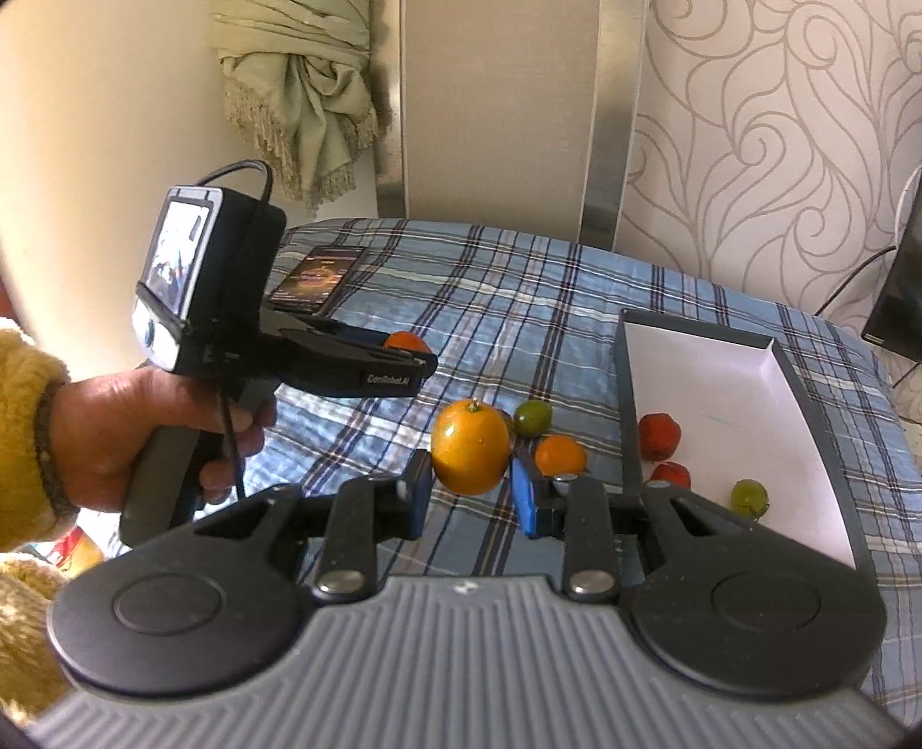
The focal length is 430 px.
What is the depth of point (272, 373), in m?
0.166
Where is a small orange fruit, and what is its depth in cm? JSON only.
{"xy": [560, 456], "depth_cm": 26.4}
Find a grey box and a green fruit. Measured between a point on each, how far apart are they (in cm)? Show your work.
Grey box: pixel (631, 404), depth ≈ 27.6 cm
Green fruit: pixel (532, 416), depth ≈ 29.6 cm
Offset in the image plane ≈ 6.7 cm
Depth offset = 29.6 - 27.6 = 2.0 cm
Total distance = √(offset in the image plane² + depth offset²) = √(6.7² + 2.0²) = 7.0 cm
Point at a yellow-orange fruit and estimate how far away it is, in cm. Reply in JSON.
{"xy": [471, 448], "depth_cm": 13.1}
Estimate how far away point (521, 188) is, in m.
0.587
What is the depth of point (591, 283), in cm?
47.5
